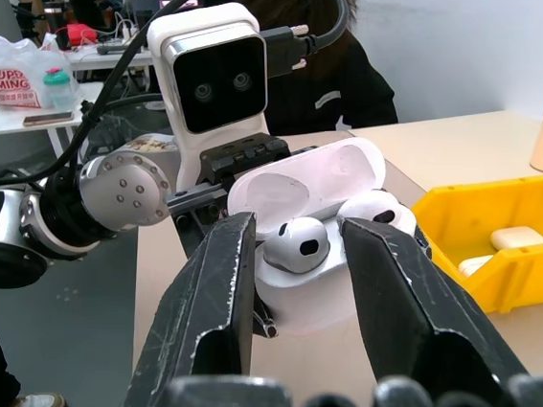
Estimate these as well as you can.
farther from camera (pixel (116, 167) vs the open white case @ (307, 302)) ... pixel (116, 167)
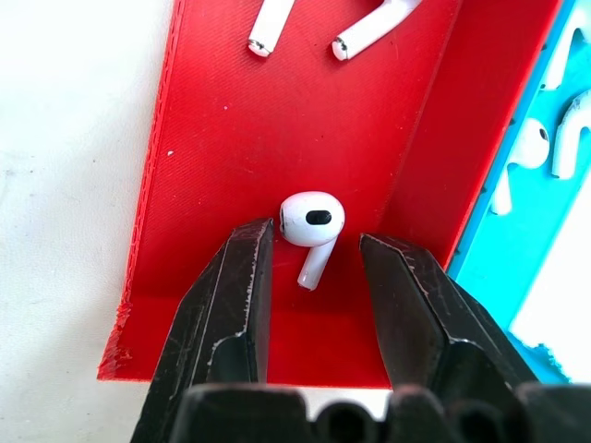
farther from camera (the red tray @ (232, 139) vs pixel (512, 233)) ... pixel (512, 233)
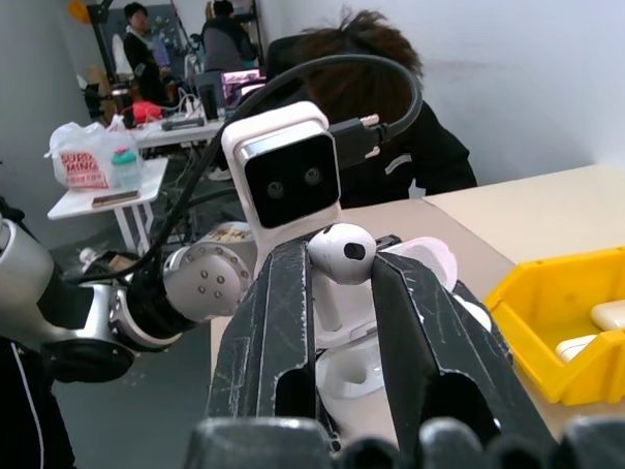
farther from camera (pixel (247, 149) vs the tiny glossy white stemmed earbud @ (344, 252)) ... pixel (247, 149)
